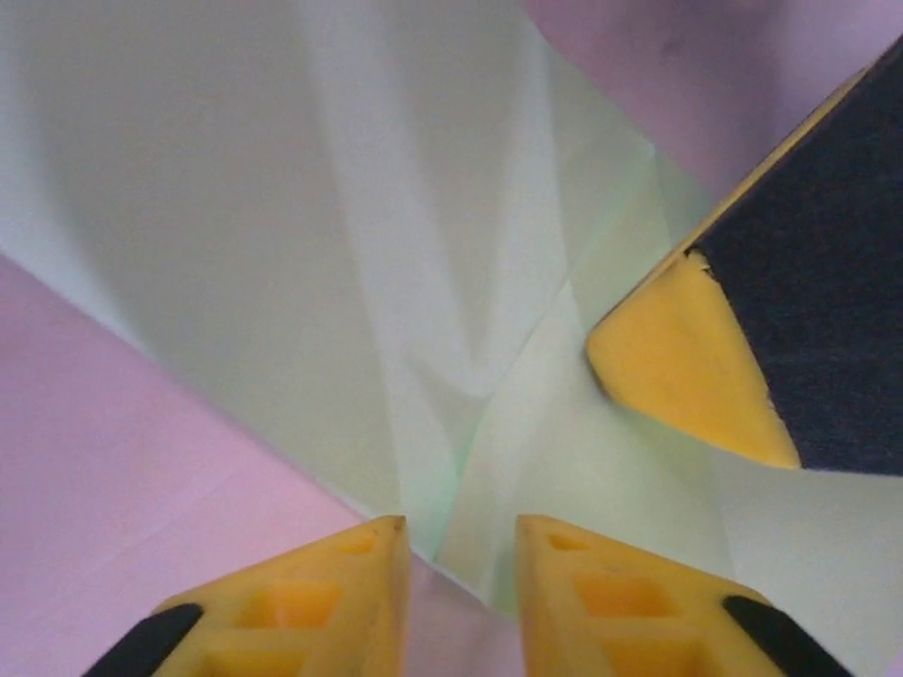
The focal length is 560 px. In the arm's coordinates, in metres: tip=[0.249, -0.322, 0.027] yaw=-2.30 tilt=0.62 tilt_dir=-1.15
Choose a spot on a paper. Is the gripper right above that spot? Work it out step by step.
Paper: at (352, 212)
Where the gripper would land: (445, 529)
Error right in the picture ≈ -0.018 m
Error up in the picture ≈ 0.059 m
Picture right, in the arm's axes = (cos(yaw), sin(yaw)) = (cos(-2.30), sin(-2.30)) = (-0.666, -0.746)
Picture up, in the arm's axes = (-sin(yaw), cos(yaw)) = (0.746, -0.666)
Move = error right × picture right + error up × picture up = -0.018 × (-0.666, -0.746) + 0.059 × (0.746, -0.666) = (0.056, -0.026) m
Goal = tip + move = (0.249, -0.322) + (0.056, -0.026) = (0.305, -0.348) m
Distance to move = √(0.056² + (-0.026)²) = 0.062 m
Lined up (within 0.02 m)? 0.062 ≥ 0.02, so no
